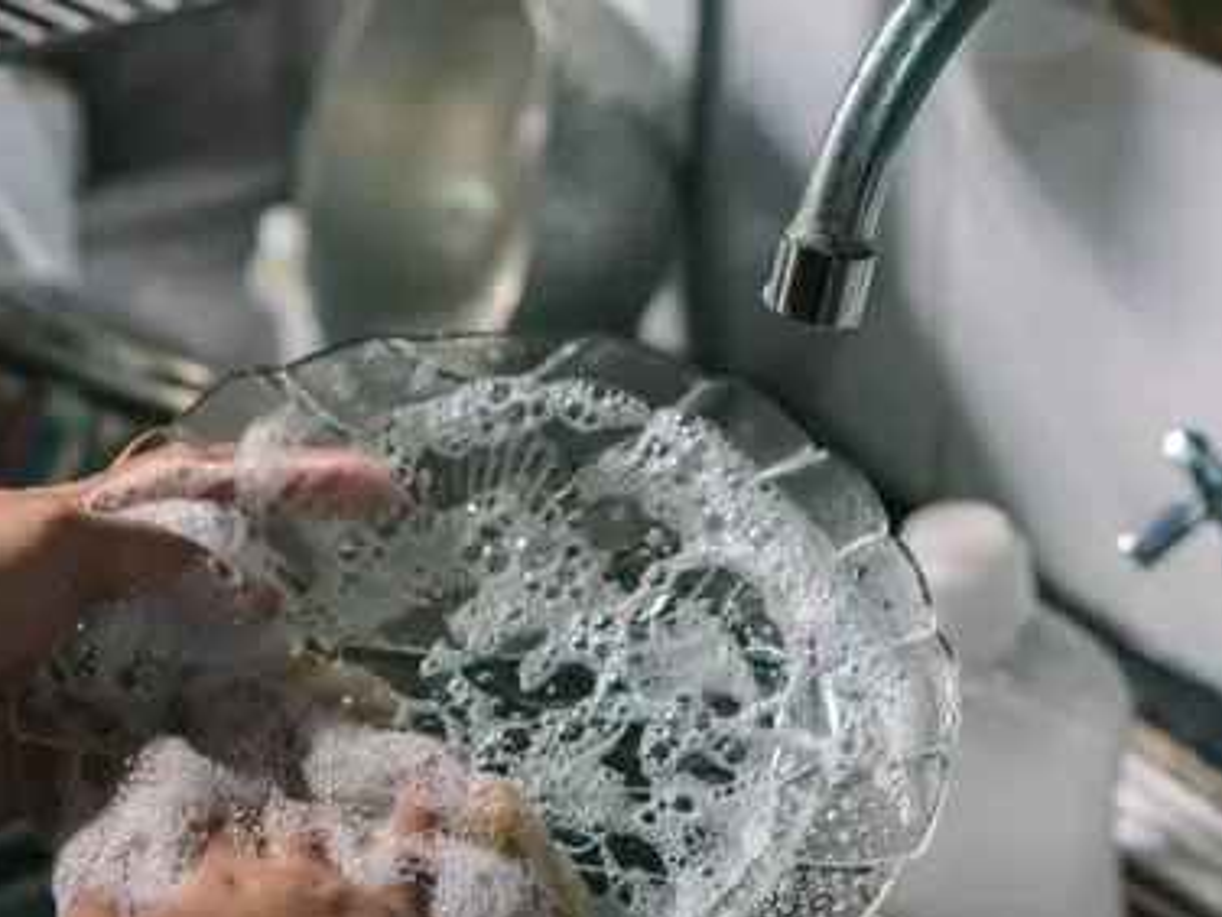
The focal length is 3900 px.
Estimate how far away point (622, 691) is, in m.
1.051
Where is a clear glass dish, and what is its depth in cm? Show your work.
Pixel: (615, 648)
Endpoints: (238, 375), (895, 869)
Span in the image = √((895 - 238)² + (869 - 375)²) = 822 px
Actual span ≈ 22.0 cm
Distance from the camera = focal length · actual span / span in the image = 3900 · 22.0 / 822 = 104.4 cm
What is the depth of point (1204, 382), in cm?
117.3
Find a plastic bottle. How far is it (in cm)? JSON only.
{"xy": [1009, 899], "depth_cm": 113.8}
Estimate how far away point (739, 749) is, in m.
1.016
